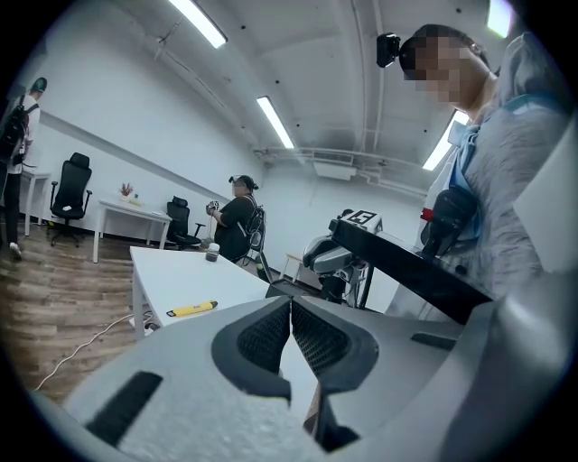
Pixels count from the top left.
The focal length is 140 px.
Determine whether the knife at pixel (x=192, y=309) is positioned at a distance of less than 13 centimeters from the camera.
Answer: No.
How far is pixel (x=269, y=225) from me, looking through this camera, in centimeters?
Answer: 390.2 centimeters.
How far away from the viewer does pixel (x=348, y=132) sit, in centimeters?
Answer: 231.0 centimeters.
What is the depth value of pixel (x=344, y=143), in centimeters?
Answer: 267.1 centimeters.
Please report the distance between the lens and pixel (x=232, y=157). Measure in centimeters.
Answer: 308.0 centimeters.
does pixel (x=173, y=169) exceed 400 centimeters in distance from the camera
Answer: No.
